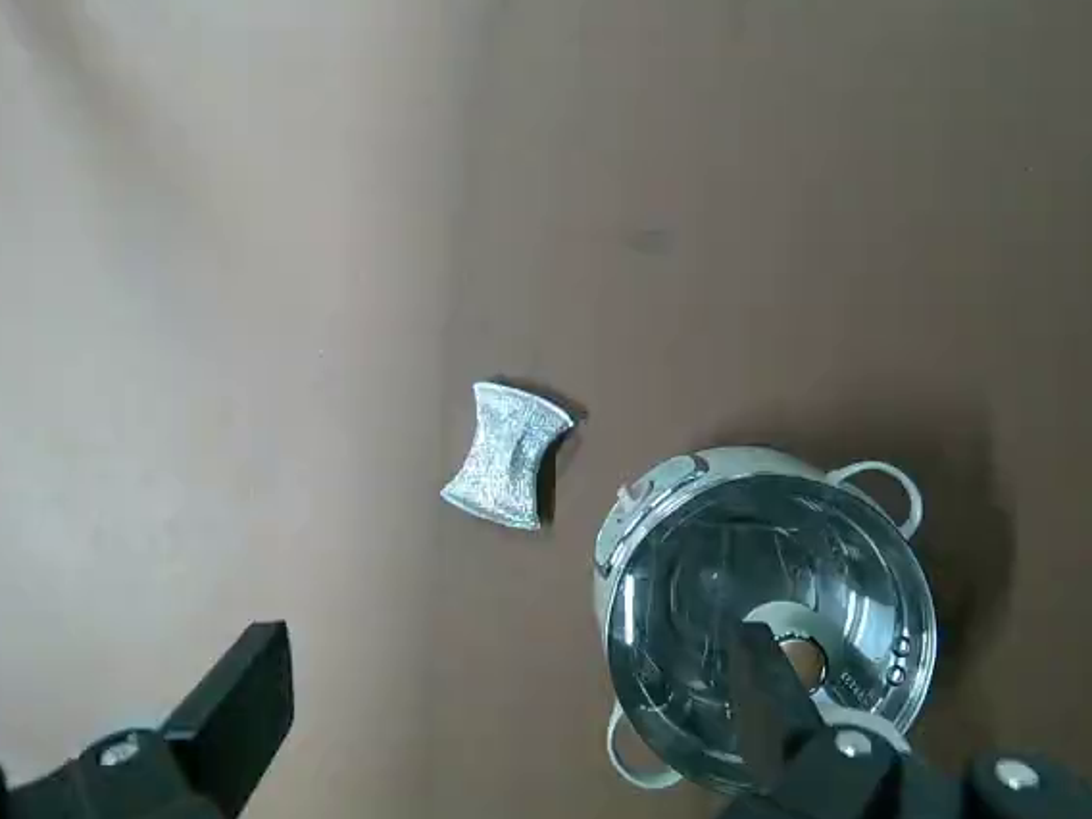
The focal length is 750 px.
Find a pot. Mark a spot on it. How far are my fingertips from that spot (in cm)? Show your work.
Where the fingertips would meet: pixel (517, 629), depth: about 15.6 cm
Pot: pixel (723, 537), depth: about 64.8 cm
Forward = object depth - fingertip depth = 64.8 - 15.6 = 49.2 cm
Right of the fingertips: about 15.3 cm
Down from the fingertips: about 9.2 cm
Total distance = sqrt(forward^2 + right^2 + down^2) = sqrt(49.2^2 + 15.3^2 + 9.2^2) = 52.3 cm
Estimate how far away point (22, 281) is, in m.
0.69
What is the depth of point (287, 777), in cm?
68.4
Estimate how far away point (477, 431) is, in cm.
67.5
